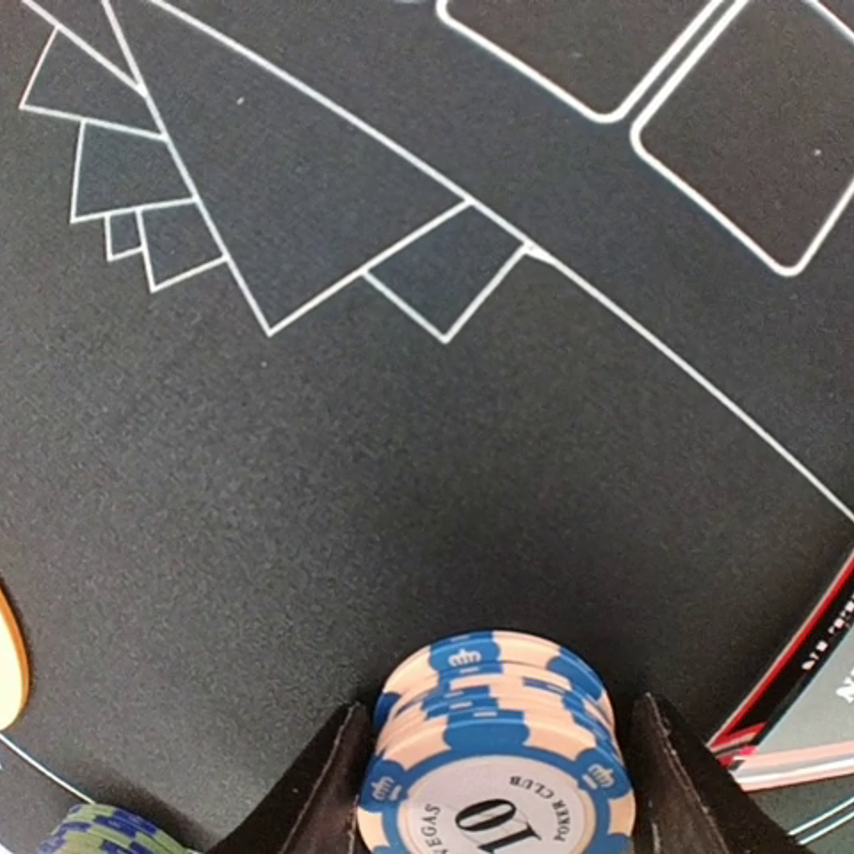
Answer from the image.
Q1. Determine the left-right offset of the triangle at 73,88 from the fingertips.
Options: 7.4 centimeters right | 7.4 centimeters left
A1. 7.4 centimeters left

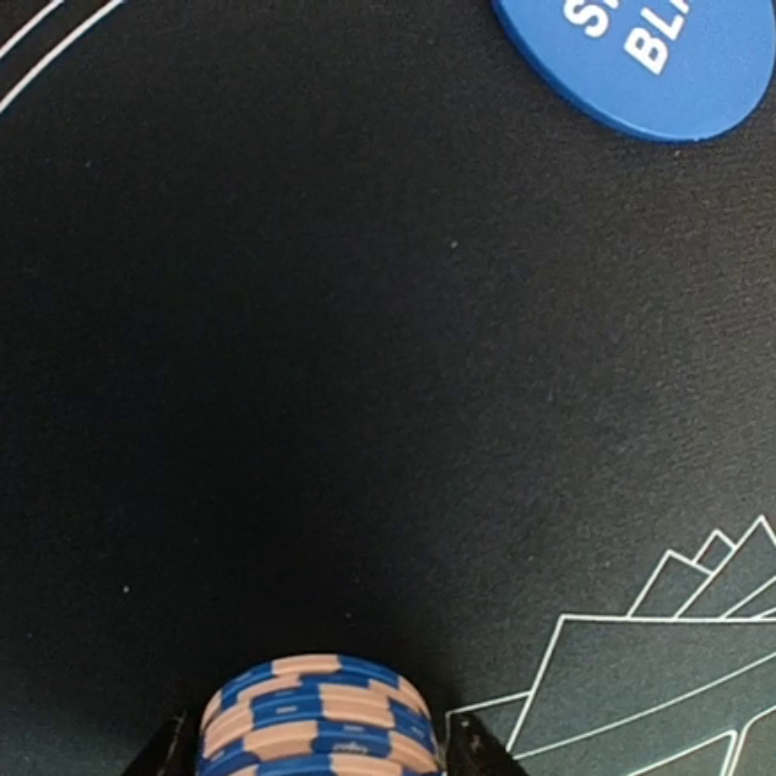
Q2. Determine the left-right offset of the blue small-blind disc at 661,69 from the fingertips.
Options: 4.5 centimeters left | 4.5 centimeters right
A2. 4.5 centimeters right

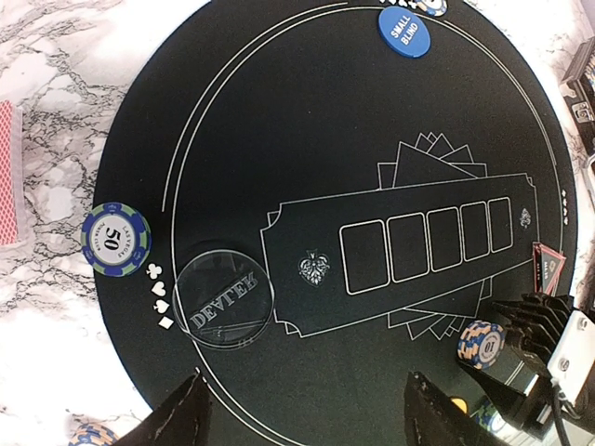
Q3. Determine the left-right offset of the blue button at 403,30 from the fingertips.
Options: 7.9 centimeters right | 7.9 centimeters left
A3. 7.9 centimeters right

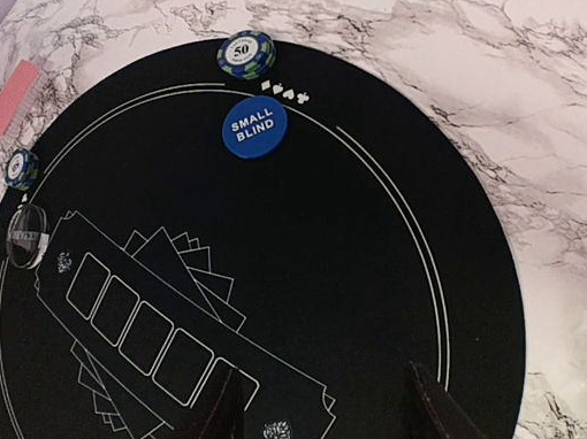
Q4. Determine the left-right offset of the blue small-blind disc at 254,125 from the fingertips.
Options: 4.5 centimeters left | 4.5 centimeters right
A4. 4.5 centimeters left

